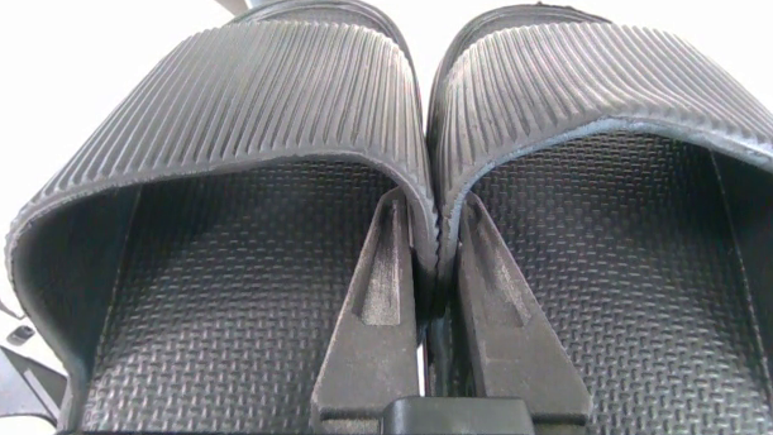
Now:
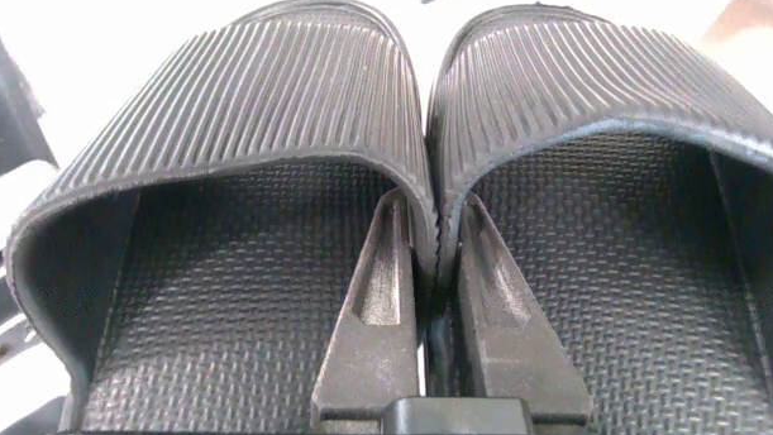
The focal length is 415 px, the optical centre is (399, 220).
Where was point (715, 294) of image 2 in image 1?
moved
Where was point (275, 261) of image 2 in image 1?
moved
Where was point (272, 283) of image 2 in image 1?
moved
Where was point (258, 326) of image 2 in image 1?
moved
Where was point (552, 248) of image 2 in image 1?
moved
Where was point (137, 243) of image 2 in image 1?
moved
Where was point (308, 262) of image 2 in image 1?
moved
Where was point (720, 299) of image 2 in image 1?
moved
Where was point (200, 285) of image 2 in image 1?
moved
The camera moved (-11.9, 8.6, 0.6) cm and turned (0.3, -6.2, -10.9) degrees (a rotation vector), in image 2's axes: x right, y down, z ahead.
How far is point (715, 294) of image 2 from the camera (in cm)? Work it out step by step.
In image 1: it moved, so can't triangulate
Estimated depth ≈ 11.4 cm
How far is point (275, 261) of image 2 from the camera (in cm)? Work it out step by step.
In image 1: it moved, so can't triangulate
Estimated depth ≈ 11.8 cm
